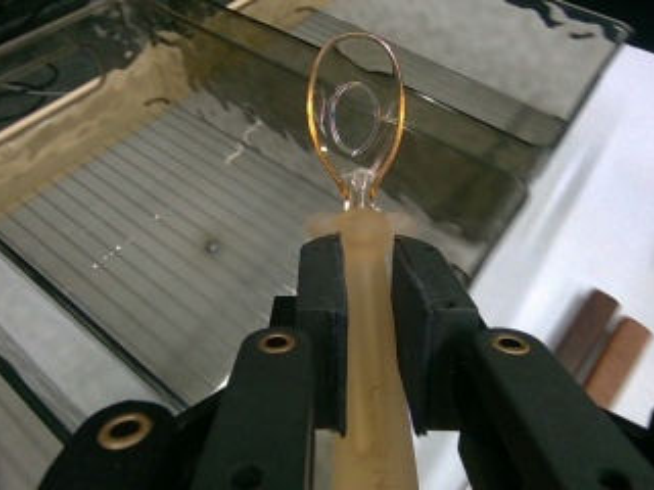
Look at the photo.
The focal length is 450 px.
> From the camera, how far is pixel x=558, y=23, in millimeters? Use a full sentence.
In camera coordinates, pixel x=558, y=23 has a depth of 294 mm.
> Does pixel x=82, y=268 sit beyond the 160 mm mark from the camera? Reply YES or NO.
YES
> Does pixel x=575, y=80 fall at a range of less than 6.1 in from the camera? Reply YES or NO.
NO
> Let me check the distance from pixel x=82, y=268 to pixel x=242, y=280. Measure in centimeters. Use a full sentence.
The estimated distance from pixel x=242, y=280 to pixel x=82, y=268 is 8.6 cm.
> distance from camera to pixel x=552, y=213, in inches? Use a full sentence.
The depth of pixel x=552, y=213 is 11.0 in.
